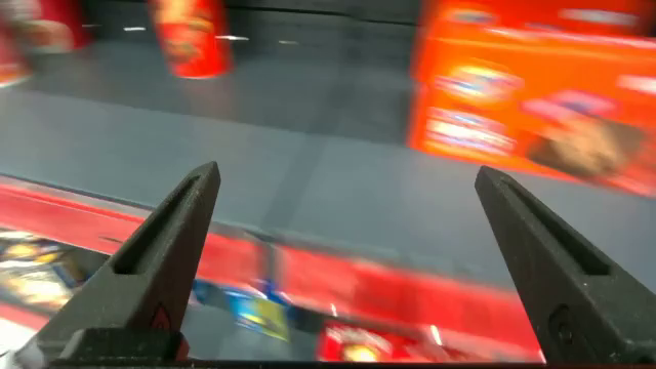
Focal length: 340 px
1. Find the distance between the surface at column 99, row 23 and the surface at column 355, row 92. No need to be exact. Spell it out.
three hundred eighty-four millimetres
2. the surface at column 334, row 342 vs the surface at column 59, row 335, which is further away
the surface at column 334, row 342
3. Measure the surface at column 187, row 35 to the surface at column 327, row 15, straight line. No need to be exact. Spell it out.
one hundred forty-seven millimetres
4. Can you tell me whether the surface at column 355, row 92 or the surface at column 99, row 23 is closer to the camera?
the surface at column 355, row 92
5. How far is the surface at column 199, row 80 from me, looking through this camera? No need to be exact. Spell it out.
three hundred sixty-seven millimetres
